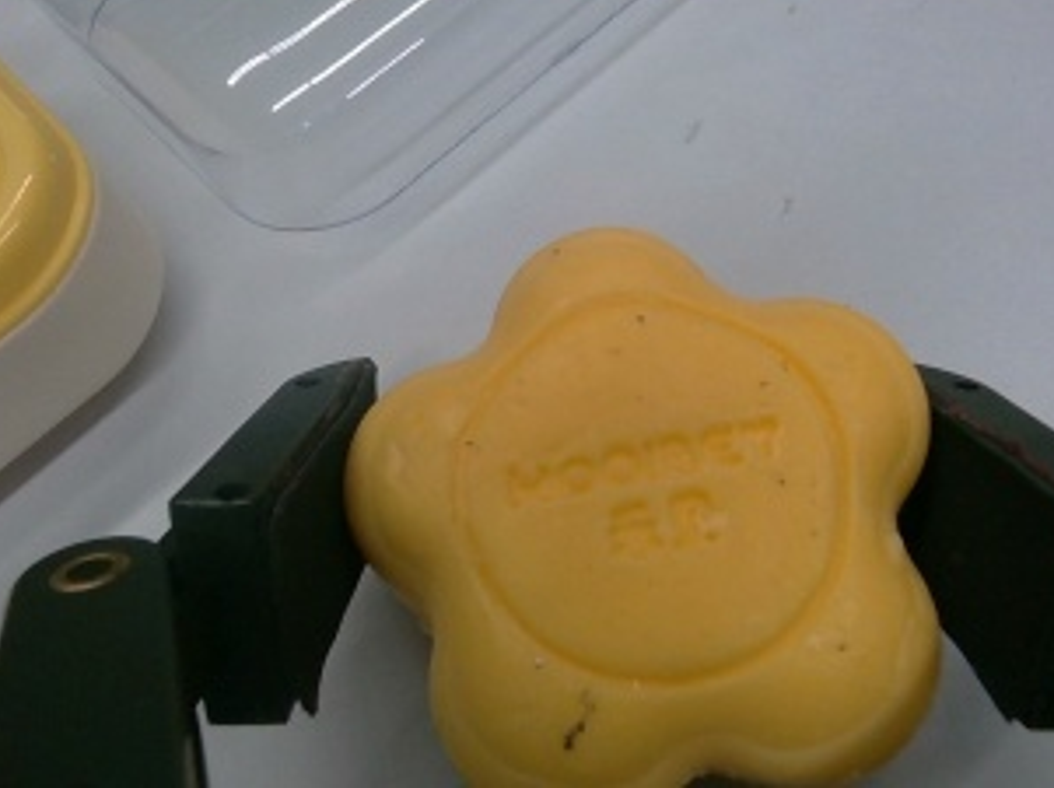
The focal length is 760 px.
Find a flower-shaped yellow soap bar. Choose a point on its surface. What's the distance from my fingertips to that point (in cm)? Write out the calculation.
Where the fingertips would meet: at (615, 418), depth: about 11.4 cm
Flower-shaped yellow soap bar: at (628, 481), depth: about 7.4 cm
Ahead = object depth - fingertip depth = 7.4 - 11.4 = -4.0 cm
Right of the fingertips: about -0.2 cm
Down from the fingertips: about 0.4 cm
Total distance = sqrt(ahead^2 + right^2 + down^2) = sqrt((-4.0)^2 + (-0.2)^2 + 0.4^2) = 4.0 cm
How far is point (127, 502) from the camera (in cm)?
11.6
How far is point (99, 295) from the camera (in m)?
0.106
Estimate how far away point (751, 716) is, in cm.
6.7
